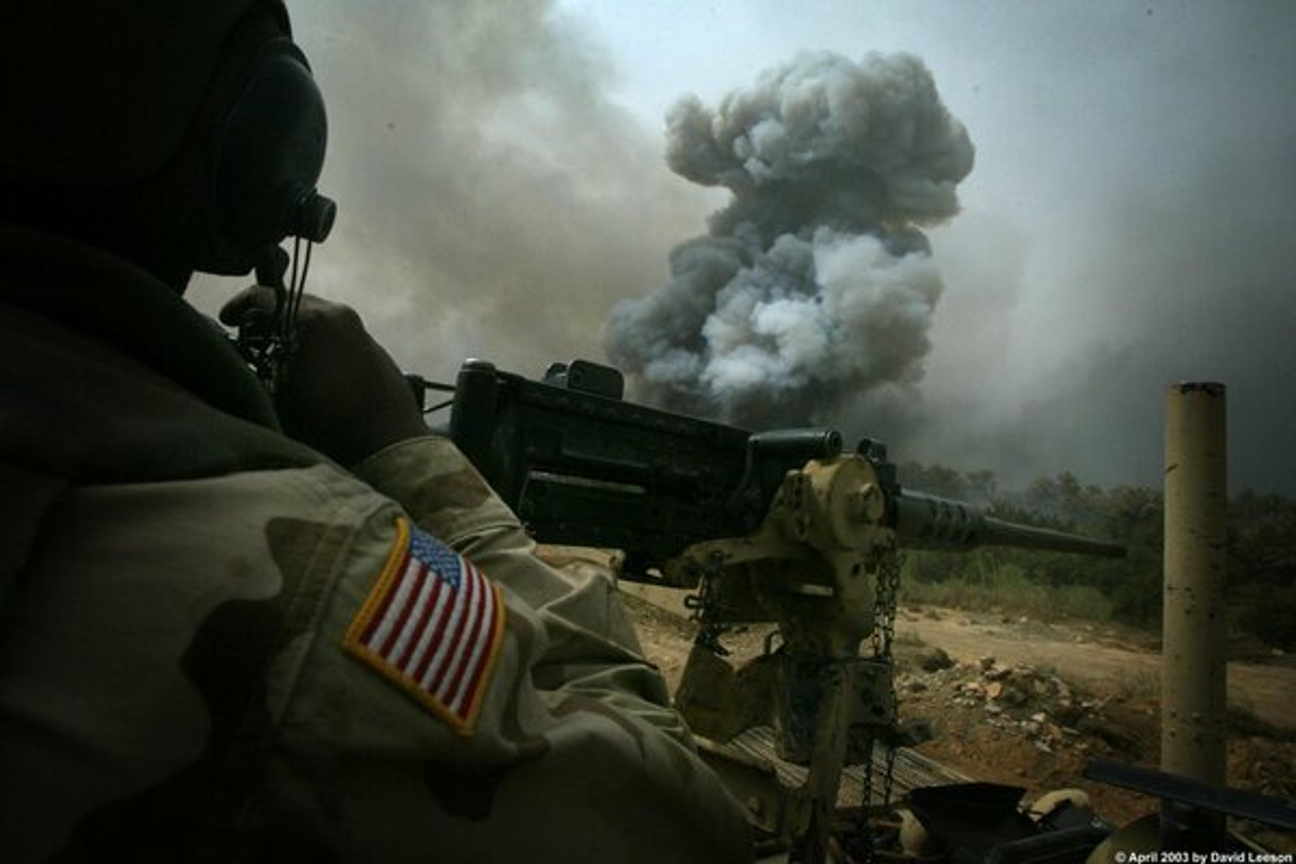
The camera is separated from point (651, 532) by 115.0 cm.
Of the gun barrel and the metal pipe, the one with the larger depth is the gun barrel.
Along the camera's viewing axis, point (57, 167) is 43.0 cm out.
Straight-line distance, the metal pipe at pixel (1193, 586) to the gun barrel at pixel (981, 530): 47.0 cm.
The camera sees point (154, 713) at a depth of 36.7 cm.
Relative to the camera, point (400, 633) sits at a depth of 39.7 cm.
